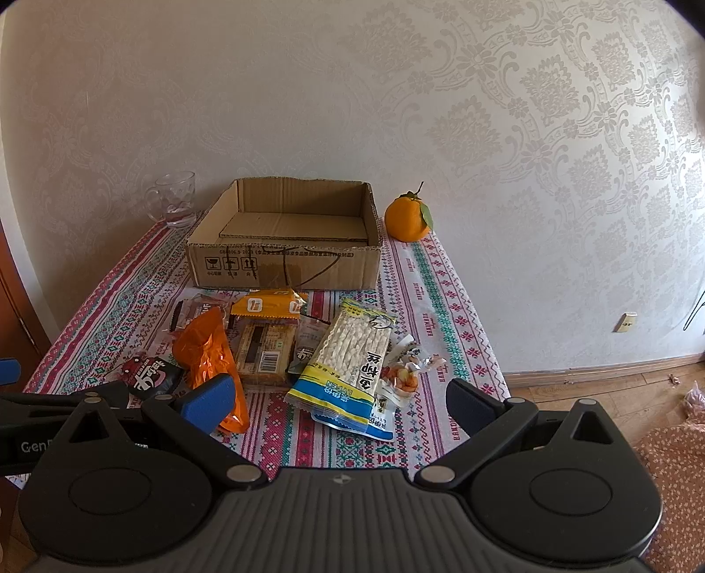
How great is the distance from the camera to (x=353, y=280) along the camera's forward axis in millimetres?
413

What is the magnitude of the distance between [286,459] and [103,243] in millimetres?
725

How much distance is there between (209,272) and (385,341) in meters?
0.237

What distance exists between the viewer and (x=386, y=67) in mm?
458

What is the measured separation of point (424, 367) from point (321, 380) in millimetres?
116

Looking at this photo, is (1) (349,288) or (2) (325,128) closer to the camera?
(1) (349,288)

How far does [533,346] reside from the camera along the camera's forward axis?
0.891m

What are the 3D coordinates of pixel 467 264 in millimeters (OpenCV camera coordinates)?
(284, -89, 708)

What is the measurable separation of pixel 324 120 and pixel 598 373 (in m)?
1.334

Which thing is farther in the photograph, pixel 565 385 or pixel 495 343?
pixel 565 385

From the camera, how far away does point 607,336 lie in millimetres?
892

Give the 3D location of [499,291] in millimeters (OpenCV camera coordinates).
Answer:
(393, -29, 756)

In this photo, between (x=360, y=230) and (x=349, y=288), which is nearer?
(x=349, y=288)

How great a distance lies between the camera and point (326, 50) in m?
0.437

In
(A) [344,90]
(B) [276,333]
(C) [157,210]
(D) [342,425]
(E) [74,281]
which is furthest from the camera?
(E) [74,281]

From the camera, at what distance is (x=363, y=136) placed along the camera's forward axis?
0.540m

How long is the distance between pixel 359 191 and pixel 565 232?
1.713ft

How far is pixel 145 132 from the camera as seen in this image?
1.627 ft

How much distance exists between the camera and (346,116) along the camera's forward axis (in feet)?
1.692

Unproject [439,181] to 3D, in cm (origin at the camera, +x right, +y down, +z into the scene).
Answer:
(18.9, -24.0, 59.4)

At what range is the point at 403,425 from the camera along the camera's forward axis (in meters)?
0.279

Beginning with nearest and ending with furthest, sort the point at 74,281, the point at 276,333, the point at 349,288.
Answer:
the point at 276,333 → the point at 349,288 → the point at 74,281

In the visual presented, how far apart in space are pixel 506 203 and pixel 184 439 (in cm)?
71.7
